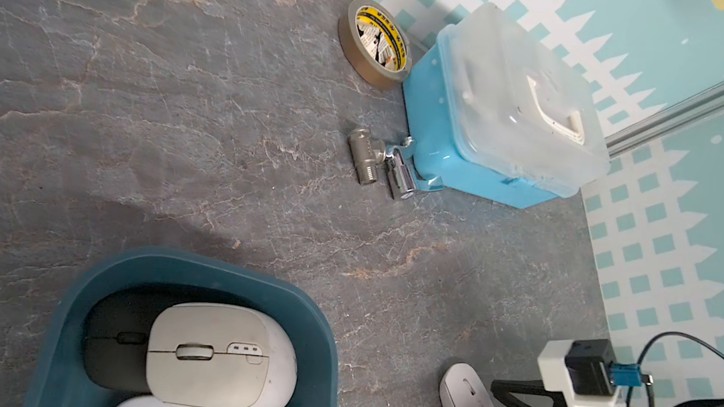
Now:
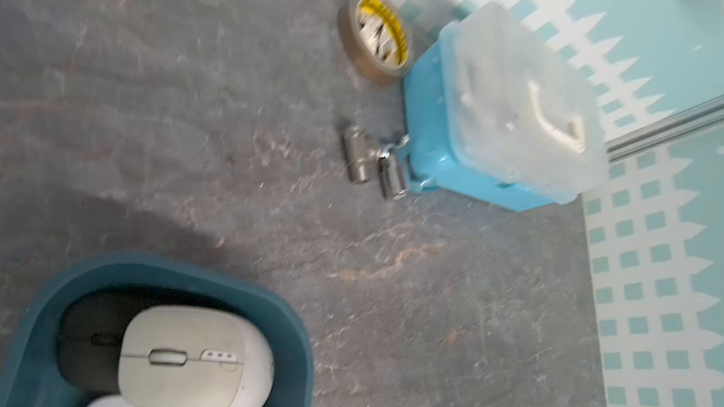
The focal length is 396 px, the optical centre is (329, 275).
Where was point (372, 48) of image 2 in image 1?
[372, 54]
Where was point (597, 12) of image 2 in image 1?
[586, 12]
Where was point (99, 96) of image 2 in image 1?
[115, 105]
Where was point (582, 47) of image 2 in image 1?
[573, 46]
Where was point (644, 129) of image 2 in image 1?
[637, 124]
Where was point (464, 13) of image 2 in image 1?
[457, 18]
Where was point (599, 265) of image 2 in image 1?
[603, 260]
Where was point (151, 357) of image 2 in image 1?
[178, 352]
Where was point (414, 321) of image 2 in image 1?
[428, 318]
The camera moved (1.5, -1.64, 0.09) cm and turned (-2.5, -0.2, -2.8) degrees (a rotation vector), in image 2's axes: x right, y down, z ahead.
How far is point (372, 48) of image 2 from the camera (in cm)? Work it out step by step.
In image 1: (372, 54)
Lens distortion: small, but non-square pixels can throw off triangulation
Depth by eye ≈ 45.1 cm
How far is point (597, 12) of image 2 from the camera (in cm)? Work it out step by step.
In image 1: (586, 12)
Lens distortion: small, but non-square pixels can throw off triangulation
Depth by eye ≈ 55.1 cm
